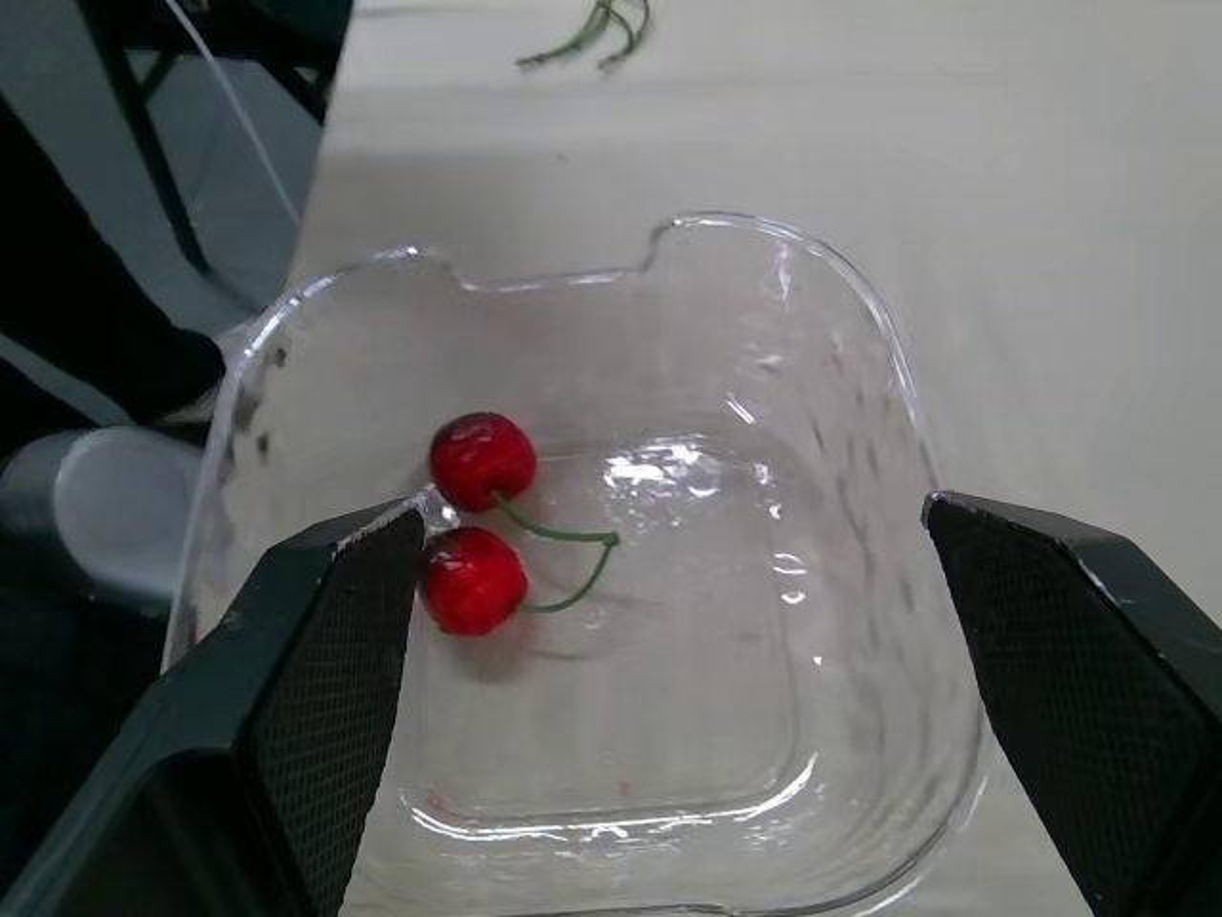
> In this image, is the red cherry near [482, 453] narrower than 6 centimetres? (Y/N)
Y
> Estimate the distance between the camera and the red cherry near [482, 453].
about 21.0 centimetres
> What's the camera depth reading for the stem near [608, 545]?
about 22.2 centimetres
